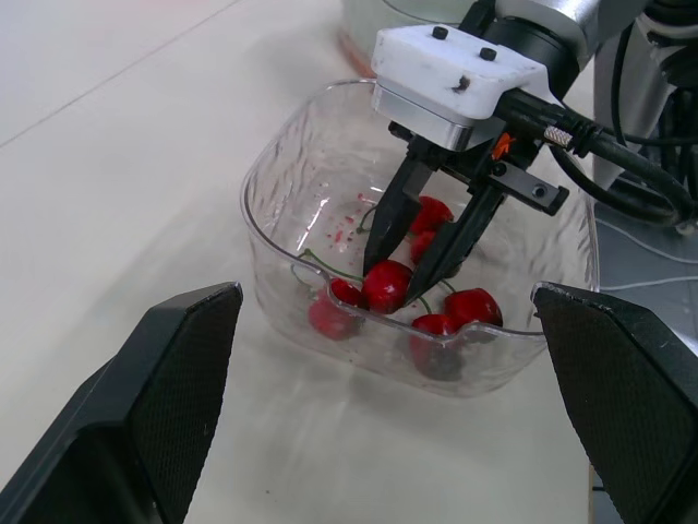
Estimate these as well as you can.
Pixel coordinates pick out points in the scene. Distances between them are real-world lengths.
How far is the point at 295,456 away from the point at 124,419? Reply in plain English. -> A straight line from the point at 295,456 to the point at 124,419 would be 13.8 cm long.
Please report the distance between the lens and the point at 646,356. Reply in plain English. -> The range from the camera to the point at 646,356 is 6.5 cm.
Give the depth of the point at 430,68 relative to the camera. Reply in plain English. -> The point at 430,68 appears at a camera distance of 12.9 cm.
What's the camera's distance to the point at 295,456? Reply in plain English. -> The distance from the camera to the point at 295,456 is 18.0 cm.
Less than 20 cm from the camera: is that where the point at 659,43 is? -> No
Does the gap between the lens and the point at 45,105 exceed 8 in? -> Yes
